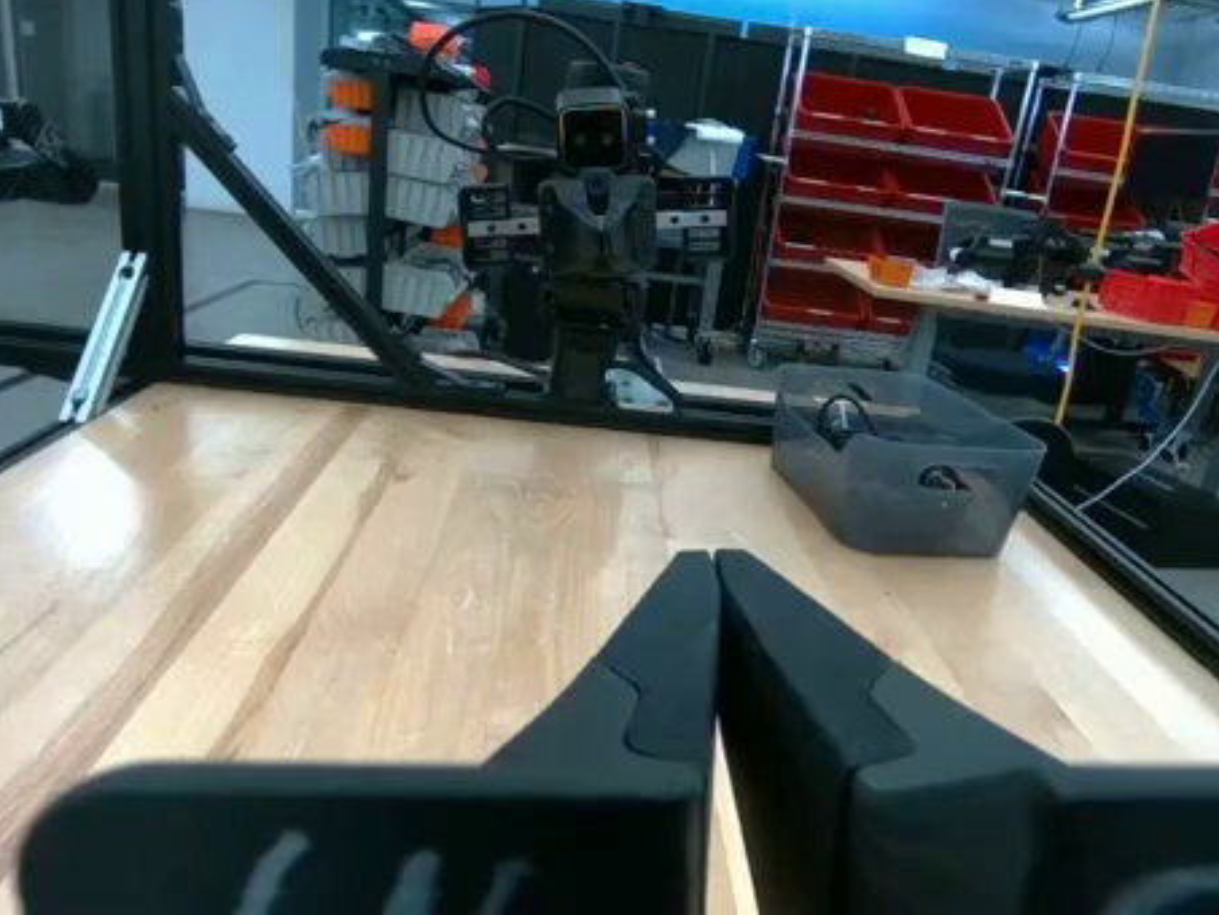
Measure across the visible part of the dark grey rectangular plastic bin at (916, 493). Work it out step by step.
Real size: about 18.7 cm
Edge pixels: (773, 447), (1028, 483)
Size in pixels = sqrt((1028 - 773)^2 + (483 - 447)^2) = 258 px
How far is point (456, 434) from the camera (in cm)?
68.3
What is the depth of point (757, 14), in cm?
420.4
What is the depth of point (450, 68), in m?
2.573
